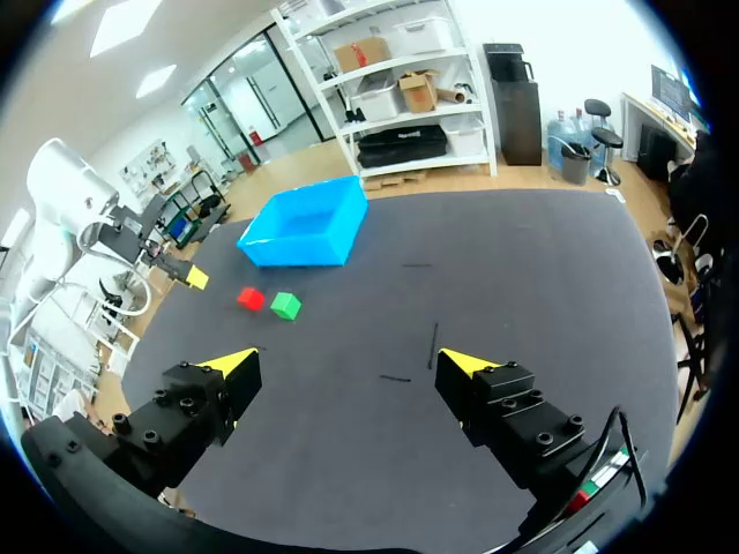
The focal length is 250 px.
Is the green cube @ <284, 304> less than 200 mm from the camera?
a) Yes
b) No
b
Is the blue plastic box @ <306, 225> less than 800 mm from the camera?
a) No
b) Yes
b
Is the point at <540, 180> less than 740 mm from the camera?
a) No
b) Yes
a
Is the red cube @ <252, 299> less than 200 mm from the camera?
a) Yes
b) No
b
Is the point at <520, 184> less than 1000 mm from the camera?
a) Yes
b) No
b
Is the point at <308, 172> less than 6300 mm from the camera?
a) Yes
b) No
a
